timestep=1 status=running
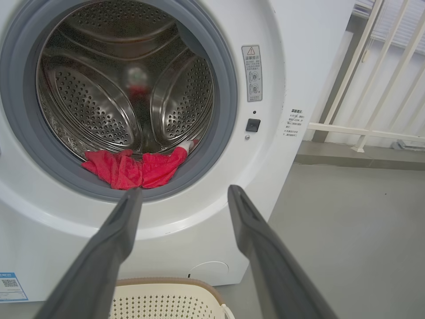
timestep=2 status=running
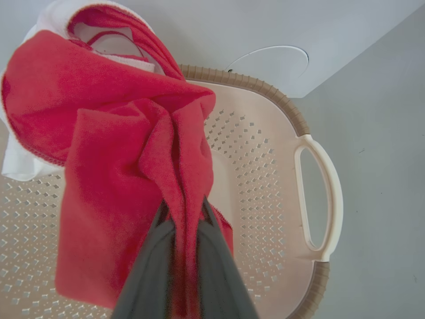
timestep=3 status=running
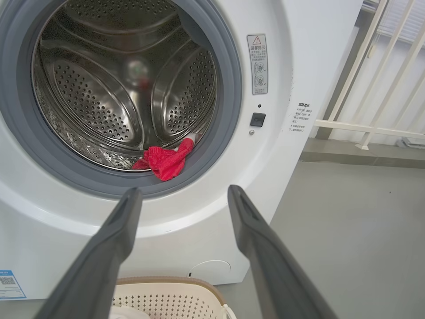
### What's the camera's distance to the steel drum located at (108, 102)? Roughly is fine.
627 mm

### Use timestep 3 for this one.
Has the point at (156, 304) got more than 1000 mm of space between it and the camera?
no

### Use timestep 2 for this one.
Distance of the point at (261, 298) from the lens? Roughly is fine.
174 mm

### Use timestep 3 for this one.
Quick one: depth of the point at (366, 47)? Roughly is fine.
1351 mm

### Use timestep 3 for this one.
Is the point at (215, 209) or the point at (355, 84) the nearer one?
the point at (215, 209)

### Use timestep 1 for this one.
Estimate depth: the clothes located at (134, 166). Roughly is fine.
420 mm

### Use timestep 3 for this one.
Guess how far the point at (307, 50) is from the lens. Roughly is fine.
310 mm

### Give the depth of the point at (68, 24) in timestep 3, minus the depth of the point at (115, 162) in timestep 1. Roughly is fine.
104 mm

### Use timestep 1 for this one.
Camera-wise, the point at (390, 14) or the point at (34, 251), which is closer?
the point at (34, 251)

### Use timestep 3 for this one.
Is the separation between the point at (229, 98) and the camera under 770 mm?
yes

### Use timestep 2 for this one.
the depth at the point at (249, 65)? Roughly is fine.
296 mm

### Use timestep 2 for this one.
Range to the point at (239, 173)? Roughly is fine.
249 mm

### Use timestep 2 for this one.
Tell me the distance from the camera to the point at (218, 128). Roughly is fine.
260 mm

